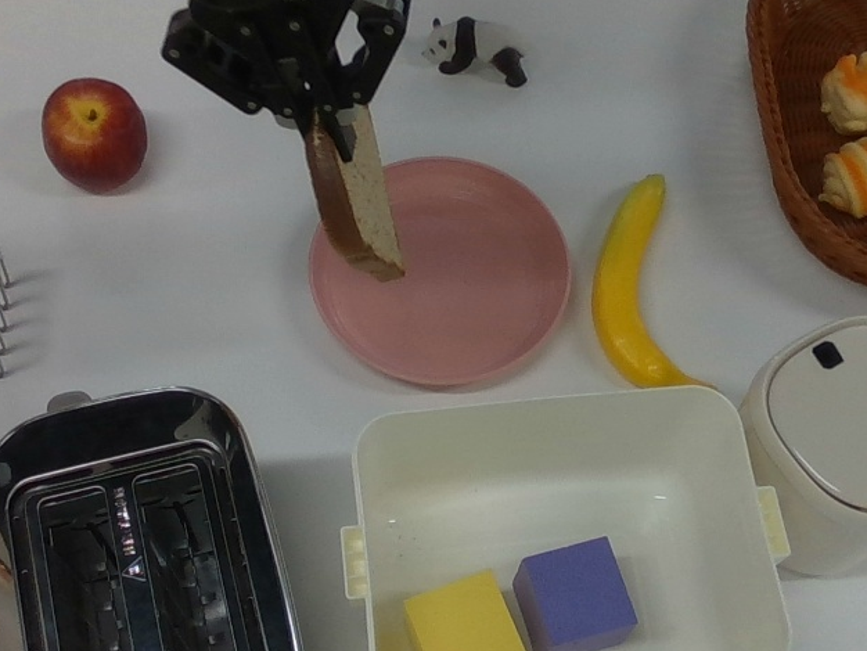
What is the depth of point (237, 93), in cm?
64.8
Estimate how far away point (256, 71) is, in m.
0.627
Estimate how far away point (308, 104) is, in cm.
67.0
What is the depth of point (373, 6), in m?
0.599
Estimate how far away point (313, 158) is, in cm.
68.5
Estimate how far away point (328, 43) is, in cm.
61.5
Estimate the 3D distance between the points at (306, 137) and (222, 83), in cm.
5.5
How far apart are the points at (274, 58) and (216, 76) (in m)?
0.035
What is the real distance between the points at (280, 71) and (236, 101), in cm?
3.4
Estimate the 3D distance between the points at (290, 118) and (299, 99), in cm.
1.2
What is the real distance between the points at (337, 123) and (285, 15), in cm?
7.9
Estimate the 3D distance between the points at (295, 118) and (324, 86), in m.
0.032
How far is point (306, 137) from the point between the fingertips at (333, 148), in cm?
2.5
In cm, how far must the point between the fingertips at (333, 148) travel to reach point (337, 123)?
2.9
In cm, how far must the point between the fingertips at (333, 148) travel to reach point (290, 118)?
3.5
